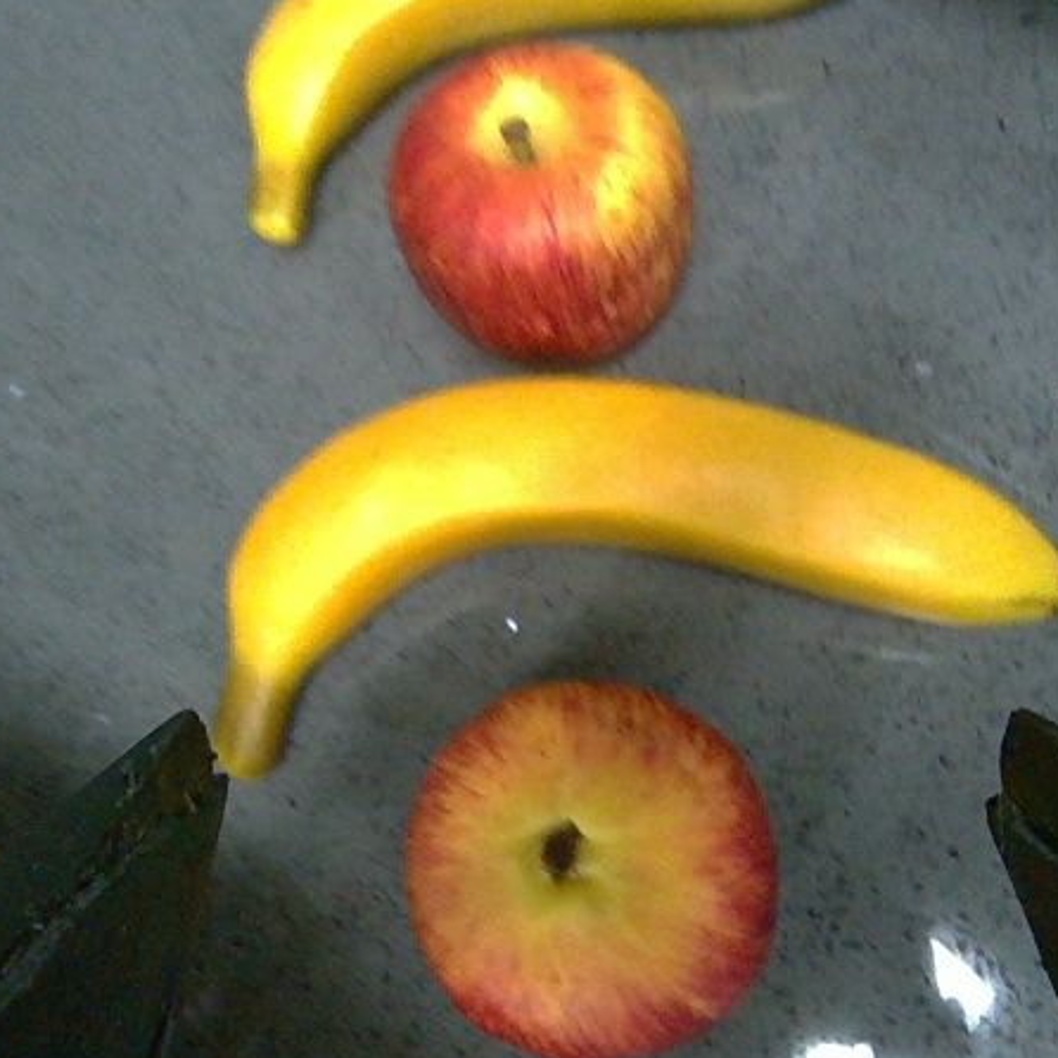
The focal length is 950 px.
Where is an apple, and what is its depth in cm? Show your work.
Location: (589, 867)
Opposite edges: (406, 872), (776, 872)
Size in pixels = 776 − 406 = 370 px
True size ≈ 6.3 cm
Distance = focal length × true size / size in pixels = 950 × 6.3 / 370 = 16.2 cm
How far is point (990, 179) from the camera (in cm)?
25.0
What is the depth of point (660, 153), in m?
0.203
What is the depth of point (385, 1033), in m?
0.207
